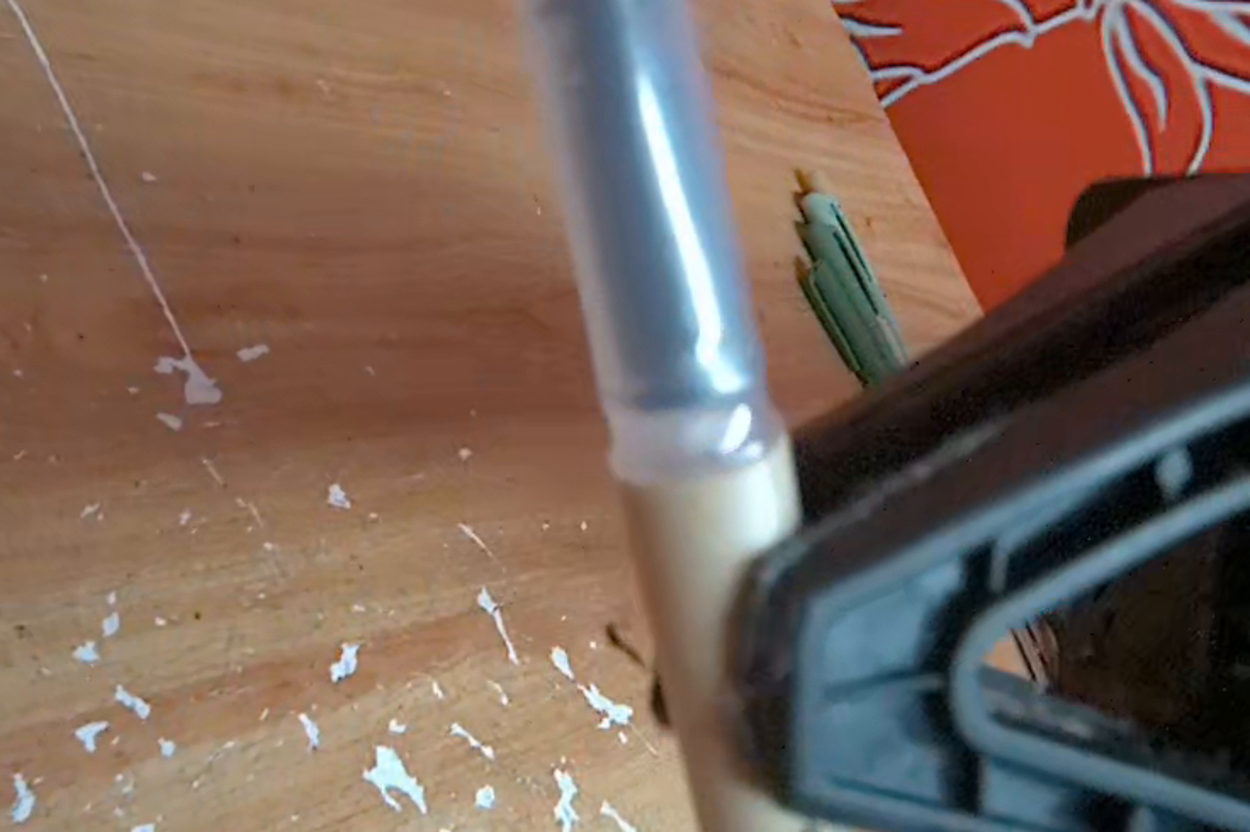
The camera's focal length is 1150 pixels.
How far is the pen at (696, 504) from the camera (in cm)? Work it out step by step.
Real size ≈ 1.1 cm
Opposite edges: (629, 520), (795, 483)
Size in the image = √((795 − 629)² + (520 − 483)²) = 170 px
Depth = focal length × real size / size in the image = 1150 × 1.1 / 170 = 7.4 cm
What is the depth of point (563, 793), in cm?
32.3
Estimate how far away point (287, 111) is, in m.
0.360
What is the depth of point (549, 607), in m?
0.349
